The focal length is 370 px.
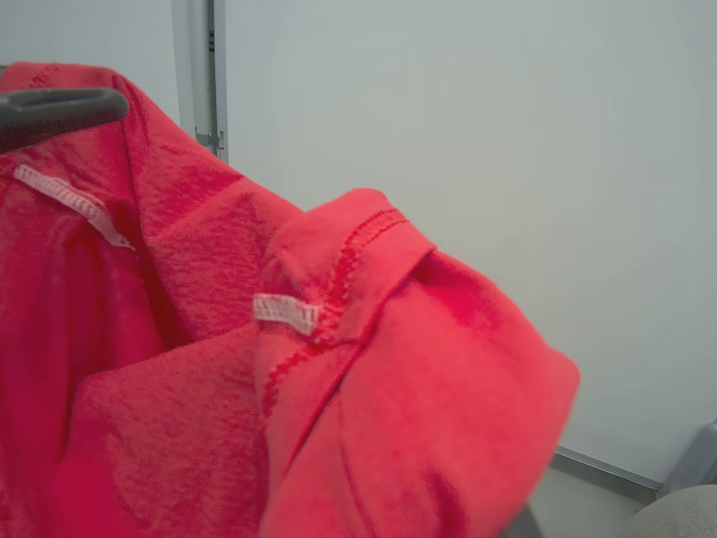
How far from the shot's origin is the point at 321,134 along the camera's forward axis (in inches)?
24.97

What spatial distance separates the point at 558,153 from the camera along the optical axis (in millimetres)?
483

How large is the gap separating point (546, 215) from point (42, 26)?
2.227 feet

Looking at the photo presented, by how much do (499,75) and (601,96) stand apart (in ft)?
0.447

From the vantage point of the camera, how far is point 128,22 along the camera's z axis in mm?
486

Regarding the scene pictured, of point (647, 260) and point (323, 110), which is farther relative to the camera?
point (323, 110)

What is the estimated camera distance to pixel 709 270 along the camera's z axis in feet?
1.453

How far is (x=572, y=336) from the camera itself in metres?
0.557

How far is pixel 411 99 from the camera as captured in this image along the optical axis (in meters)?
0.547

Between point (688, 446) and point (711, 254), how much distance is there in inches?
12.95

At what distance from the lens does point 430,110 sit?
1.775ft

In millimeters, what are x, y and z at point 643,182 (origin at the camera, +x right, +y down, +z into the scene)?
(384, -117, 448)

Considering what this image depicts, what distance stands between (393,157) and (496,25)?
23.0cm

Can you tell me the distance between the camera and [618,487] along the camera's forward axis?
24.90 inches

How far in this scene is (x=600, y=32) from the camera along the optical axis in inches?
16.28

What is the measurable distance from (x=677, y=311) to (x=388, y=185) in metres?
0.477

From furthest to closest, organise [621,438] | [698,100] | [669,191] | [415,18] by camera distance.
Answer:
[621,438] > [415,18] > [669,191] > [698,100]

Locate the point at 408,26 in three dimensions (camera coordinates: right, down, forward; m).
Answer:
(0.071, -0.345, 0.508)

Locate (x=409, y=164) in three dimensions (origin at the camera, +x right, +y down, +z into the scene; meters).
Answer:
(0.084, -0.169, 0.584)

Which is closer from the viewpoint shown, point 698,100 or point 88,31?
point 698,100

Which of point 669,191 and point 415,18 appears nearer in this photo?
point 669,191

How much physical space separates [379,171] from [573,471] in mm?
685

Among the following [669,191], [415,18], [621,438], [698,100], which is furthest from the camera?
[621,438]
